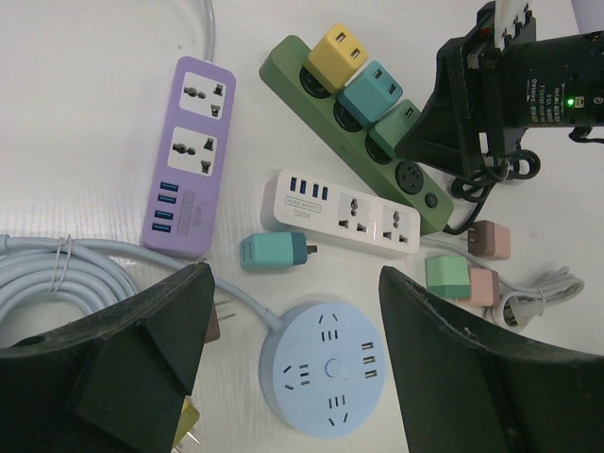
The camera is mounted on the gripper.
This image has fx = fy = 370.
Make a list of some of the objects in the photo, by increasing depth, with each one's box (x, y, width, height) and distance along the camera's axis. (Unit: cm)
coiled gray cable: [0, 235, 281, 94], 22.8 cm
purple power strip: [142, 57, 94, 202], 27.2 cm
teal plug adapter: [240, 232, 77, 38], 28.9 cm
round blue power strip: [260, 302, 125, 137], 29.8 cm
yellow plug adapter: [305, 24, 63, 69], 30.9 cm
white power strip: [260, 170, 160, 88], 31.4 cm
teal plug adapter: [338, 61, 65, 65], 32.0 cm
green power strip: [260, 36, 194, 199], 37.1 cm
teal plug adapter: [426, 256, 47, 43], 38.5 cm
brown plug adapter: [459, 267, 41, 40], 40.5 cm
coiled gray cable: [421, 238, 164, 93], 40.9 cm
brown plug adapter: [468, 221, 43, 39], 42.5 cm

